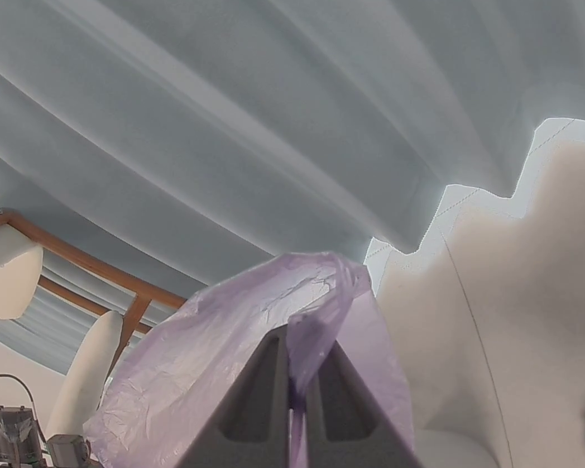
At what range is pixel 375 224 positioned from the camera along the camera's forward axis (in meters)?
0.483

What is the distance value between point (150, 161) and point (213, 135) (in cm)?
10.6

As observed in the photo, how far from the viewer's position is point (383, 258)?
629mm

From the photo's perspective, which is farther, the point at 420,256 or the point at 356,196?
the point at 420,256

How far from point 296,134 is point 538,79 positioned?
38.6cm

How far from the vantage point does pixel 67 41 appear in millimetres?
299

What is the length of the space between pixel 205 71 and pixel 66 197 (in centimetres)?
38.4

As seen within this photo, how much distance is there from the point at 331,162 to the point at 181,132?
23.4 cm

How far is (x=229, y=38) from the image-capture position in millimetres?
286

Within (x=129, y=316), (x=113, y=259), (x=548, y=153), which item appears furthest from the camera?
(x=113, y=259)

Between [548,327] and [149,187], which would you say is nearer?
[548,327]

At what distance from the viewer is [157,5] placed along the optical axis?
244mm

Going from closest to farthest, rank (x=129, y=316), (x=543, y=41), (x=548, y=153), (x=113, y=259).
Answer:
(x=543, y=41)
(x=548, y=153)
(x=129, y=316)
(x=113, y=259)

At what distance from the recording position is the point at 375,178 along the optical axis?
42.6 cm

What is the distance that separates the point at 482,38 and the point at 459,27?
0.146 feet

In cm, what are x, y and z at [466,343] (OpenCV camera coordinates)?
(27.1, 18.2, 40.9)

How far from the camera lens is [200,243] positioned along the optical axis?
0.595 m

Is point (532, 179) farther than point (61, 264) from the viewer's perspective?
No

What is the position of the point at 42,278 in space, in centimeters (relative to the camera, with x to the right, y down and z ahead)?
(-62.6, 14.0, 60.0)

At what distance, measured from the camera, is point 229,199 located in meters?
0.461

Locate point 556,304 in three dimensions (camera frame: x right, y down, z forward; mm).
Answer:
(362, 115, 313)

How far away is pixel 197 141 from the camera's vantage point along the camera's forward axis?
0.423 meters

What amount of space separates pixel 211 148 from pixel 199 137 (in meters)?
0.026
